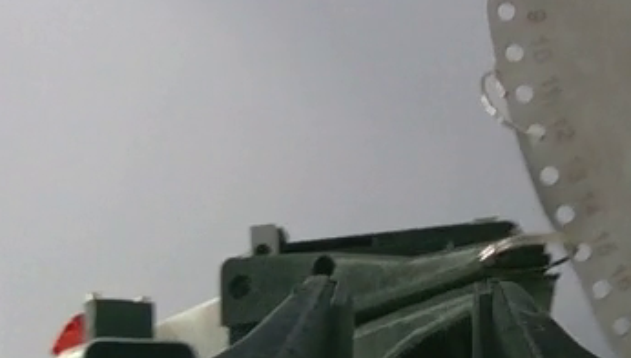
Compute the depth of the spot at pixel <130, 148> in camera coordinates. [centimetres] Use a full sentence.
From the lens, the spot at pixel <130, 148> is about 72.8 cm away.

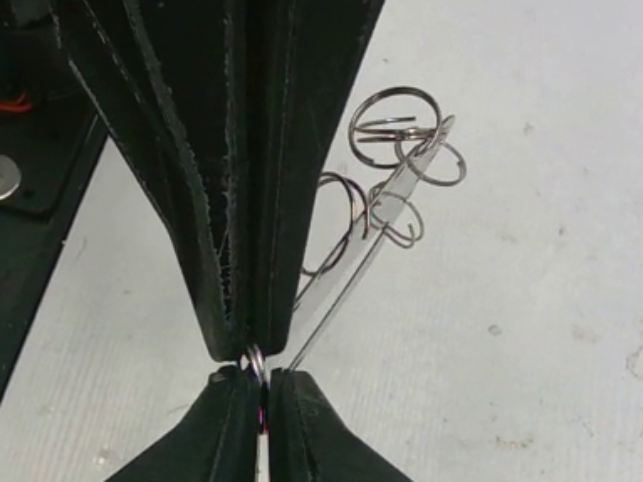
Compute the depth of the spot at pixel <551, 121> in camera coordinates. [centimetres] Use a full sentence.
From the lens, the spot at pixel <551, 121> is about 46.5 cm away.

